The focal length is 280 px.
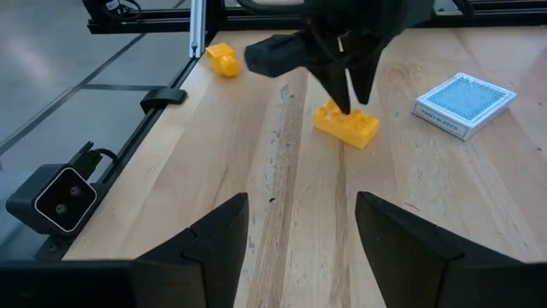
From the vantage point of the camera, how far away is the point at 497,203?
0.23 metres

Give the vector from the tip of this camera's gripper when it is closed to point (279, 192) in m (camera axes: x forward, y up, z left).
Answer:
(0.148, -0.016, 0.006)

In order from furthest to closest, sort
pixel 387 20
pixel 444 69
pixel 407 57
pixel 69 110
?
pixel 69 110 → pixel 407 57 → pixel 444 69 → pixel 387 20

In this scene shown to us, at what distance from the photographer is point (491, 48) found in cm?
41.5

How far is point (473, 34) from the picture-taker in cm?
45.0

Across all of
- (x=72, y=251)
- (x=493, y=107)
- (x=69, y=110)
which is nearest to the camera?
(x=72, y=251)

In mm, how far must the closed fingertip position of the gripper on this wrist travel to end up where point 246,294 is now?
123

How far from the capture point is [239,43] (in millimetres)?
490

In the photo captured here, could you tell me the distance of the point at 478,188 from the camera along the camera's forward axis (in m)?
0.24

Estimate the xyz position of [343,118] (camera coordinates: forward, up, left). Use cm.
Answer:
(29.0, 3.8, -7.1)

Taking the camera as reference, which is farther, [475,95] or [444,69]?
[444,69]

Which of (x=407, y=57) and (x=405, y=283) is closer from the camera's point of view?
(x=405, y=283)

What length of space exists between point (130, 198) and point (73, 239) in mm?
55

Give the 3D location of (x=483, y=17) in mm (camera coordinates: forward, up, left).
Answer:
(459, 229, -347)

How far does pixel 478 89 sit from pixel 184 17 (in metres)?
0.52

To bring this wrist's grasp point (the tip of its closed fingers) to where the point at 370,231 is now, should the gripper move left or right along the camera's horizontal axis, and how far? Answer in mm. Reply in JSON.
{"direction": "right", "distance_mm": 21}

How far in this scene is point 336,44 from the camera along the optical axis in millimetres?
235

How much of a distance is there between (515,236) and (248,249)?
0.21 meters

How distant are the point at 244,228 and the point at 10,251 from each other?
0.862 ft

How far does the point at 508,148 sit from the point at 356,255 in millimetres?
200

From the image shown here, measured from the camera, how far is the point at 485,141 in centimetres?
28.2

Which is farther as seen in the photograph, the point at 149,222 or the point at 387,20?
the point at 149,222

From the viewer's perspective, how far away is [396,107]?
332 mm

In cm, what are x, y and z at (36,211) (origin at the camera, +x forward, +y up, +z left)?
(20.6, -4.3, 18.0)

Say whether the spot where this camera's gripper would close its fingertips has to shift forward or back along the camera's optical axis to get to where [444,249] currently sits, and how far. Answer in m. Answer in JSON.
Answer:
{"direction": "back", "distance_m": 0.048}

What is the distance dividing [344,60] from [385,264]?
20.6 cm

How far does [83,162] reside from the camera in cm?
25.5
